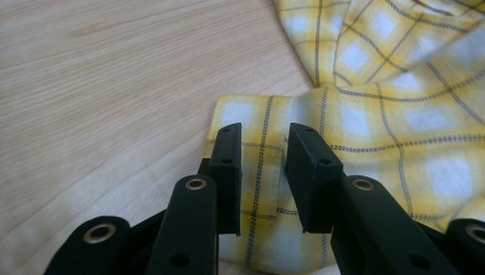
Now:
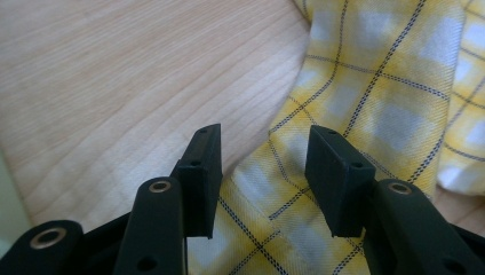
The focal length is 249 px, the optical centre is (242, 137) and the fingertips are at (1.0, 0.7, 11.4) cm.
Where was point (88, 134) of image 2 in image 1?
[59, 194]
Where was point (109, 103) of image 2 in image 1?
[88, 158]
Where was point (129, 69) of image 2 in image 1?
[117, 120]
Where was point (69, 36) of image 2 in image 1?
[55, 75]
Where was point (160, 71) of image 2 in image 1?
[151, 125]
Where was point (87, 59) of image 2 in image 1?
[72, 103]
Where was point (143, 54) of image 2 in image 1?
[134, 104]
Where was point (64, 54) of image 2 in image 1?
[47, 95]
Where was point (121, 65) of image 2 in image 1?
[109, 115]
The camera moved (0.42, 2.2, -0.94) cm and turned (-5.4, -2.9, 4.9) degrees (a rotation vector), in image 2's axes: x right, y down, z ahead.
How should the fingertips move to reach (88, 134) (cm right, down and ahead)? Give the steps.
Same point in image 1: (59, 194)
Lens distortion: small
Without the rotation = (59, 194) rotated by (5.4, 2.9, -4.9) degrees = (85, 182)
Shift in y = 182 - 134 = 48 px
Pixels from centre = 182 - 137 = 45 px
Depth = (focal length × move down - pixels from centre × move ahead) / shift = (249 × 2.2 - 45 × (-0.94)) / 48 = (547.8 - (-42.3)) / 48 = 590.1 / 48 = 12.3 cm
Right of the camera = (x - centre x) × depth / focal length = (88 - 242) × 12.3 / 249 = -7.6 cm
Down from the camera = (y - centre y) × depth / focal length = (134 - 137) × 12.3 / 249 = -0.1 cm
Offset = (right, down, depth) - fingertips = (-7.6, -0.1, 12.3) - (1.0, 0.7, 11.4) = (-8.6, -0.8, 0.9) cm
Between the fingers? no
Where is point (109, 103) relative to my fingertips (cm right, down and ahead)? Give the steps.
Same point in image 1: (88, 158)
Lens distortion: small
Without the rotation = (88, 158) rotated by (5.4, 2.9, -4.9) degrees = (107, 146)
Shift in y = 146 - 103 = 43 px
Pixels from centre = 146 - 137 = 9 px
Depth = (focal length × move down - pixels from centre × move ahead) / shift = (249 × 2.2 - 9 × (-0.94)) / 43 = (547.8 - (-8.46)) / 43 = 556.26 / 43 = 12.9 cm
Right of the camera = (x - centre x) × depth / focal length = (109 - 242) × 12.9 / 249 = -6.9 cm
Down from the camera = (y - centre y) × depth / focal length = (103 - 137) × 12.9 / 249 = -1.8 cm
Offset = (right, down, depth) - fingertips = (-6.9, -1.8, 12.9) - (1.0, 0.7, 11.4) = (-7.9, -2.5, 1.5) cm
Between the fingers? no
